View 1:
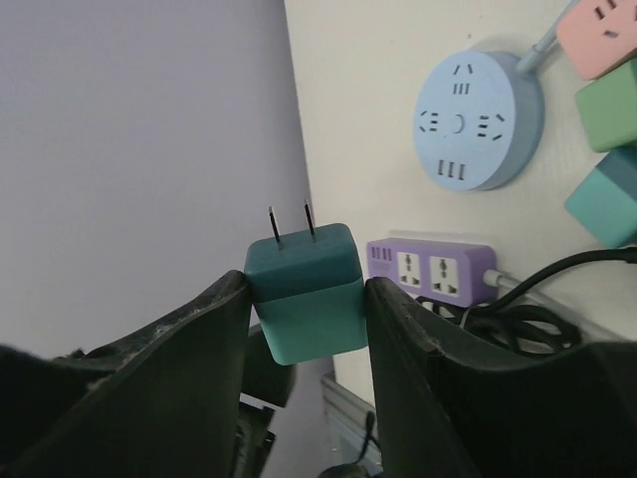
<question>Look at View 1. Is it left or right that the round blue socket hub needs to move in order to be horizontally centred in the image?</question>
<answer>left</answer>
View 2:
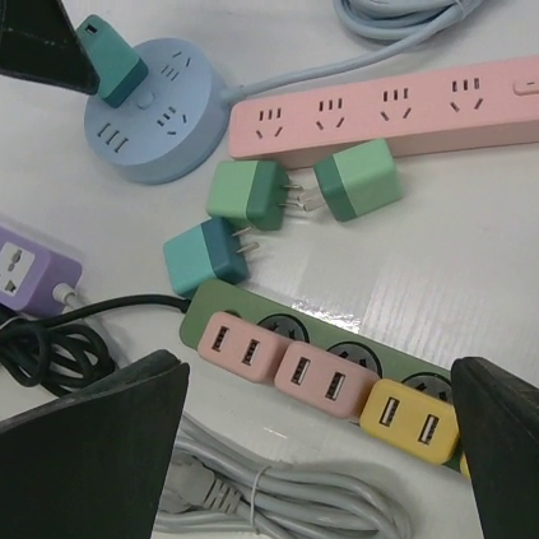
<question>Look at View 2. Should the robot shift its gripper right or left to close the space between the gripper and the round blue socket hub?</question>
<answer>left</answer>
